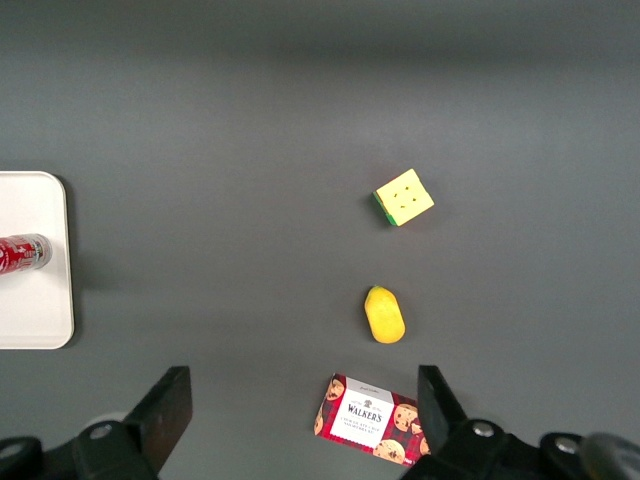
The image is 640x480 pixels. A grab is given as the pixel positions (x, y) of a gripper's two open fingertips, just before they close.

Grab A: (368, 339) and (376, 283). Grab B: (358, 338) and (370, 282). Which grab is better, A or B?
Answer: A

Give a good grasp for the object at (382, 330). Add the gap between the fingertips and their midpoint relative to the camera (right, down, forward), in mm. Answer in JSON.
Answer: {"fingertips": [[361, 320], [404, 306]], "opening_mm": 65, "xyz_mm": [83, 106, 555]}

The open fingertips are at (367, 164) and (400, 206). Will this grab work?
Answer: No

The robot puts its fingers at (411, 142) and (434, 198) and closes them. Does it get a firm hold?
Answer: No

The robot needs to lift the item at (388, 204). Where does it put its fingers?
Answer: [[376, 213], [424, 183]]

